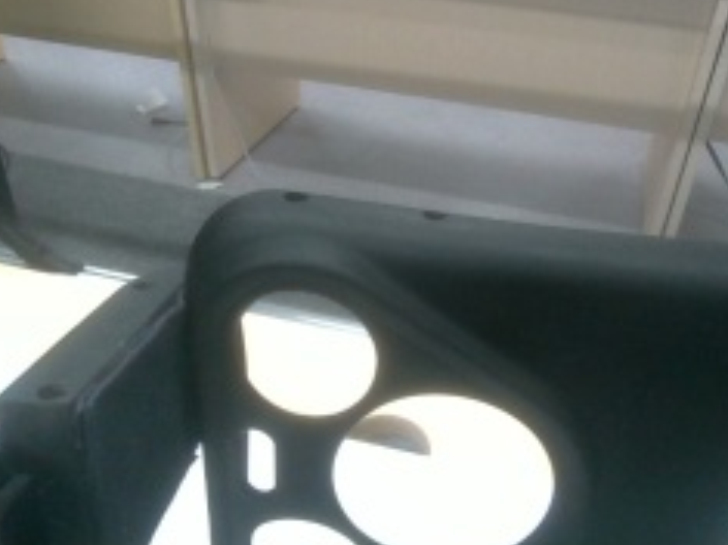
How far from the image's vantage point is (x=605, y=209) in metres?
1.792

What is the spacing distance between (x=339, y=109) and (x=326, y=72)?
26.86 inches

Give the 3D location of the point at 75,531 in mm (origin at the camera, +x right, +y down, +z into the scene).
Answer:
(-29, 26, 70)

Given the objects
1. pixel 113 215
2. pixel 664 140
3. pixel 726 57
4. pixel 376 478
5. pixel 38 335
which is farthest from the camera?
pixel 113 215

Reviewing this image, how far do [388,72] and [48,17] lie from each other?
878mm

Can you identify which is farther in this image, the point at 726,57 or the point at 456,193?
the point at 456,193

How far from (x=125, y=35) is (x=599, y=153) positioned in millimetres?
1393

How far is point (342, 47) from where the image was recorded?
154.4cm

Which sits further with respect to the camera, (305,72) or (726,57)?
(305,72)

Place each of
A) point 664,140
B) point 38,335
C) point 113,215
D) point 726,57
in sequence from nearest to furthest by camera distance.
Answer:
point 38,335
point 726,57
point 664,140
point 113,215

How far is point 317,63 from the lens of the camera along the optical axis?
158.3cm

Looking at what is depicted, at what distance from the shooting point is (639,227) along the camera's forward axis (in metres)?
1.718

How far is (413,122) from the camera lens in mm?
2212

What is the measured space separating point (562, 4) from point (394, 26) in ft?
1.197

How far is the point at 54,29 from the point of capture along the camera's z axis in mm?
1729

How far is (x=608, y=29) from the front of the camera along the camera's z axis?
1346mm

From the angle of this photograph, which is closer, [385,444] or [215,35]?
[385,444]

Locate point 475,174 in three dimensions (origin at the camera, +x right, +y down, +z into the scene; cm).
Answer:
(32.5, -28.3, 192.8)

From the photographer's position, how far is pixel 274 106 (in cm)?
207.1

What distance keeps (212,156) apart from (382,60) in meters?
0.561

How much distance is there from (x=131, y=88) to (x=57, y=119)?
11.76 inches

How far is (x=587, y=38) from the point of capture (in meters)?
1.373

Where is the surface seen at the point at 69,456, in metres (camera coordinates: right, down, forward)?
(-0.028, 0.018, 0.067)
